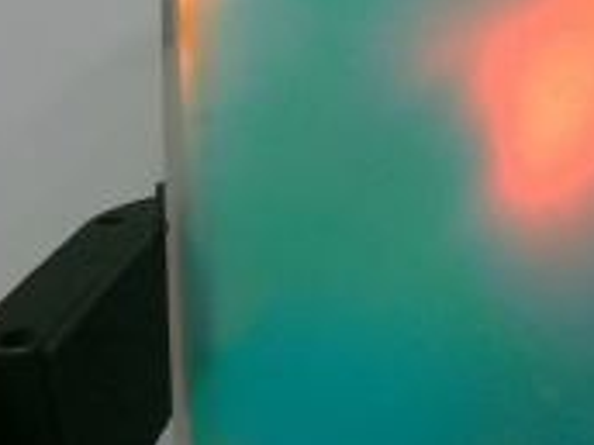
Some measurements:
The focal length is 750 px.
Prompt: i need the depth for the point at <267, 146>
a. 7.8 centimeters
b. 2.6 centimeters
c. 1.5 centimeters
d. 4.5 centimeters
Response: a

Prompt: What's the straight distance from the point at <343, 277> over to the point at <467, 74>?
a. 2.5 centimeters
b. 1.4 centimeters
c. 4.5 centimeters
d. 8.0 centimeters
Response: a

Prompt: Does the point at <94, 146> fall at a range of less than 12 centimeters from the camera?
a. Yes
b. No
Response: b

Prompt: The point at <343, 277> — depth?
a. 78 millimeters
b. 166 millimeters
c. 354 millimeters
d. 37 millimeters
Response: a

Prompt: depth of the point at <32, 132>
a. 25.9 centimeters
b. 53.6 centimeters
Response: a

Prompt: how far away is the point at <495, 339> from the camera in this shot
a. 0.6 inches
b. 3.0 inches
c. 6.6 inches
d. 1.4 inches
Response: b

